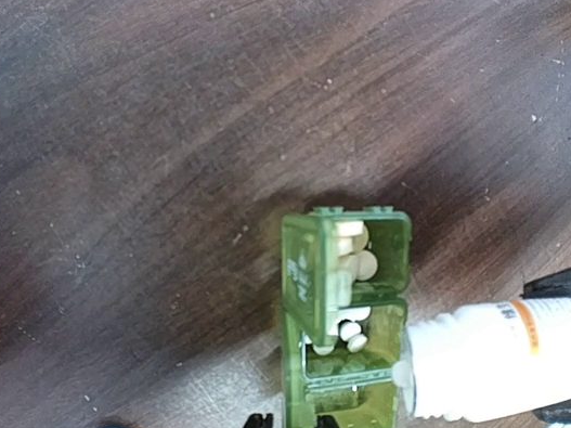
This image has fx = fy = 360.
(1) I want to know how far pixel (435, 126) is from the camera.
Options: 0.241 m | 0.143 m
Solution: 0.143 m
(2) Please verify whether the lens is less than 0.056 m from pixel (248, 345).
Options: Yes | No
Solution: No
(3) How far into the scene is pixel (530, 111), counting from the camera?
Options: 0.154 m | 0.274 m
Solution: 0.154 m
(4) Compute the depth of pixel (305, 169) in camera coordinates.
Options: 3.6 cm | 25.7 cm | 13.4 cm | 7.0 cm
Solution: 13.4 cm
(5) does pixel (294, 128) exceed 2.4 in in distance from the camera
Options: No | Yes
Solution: Yes
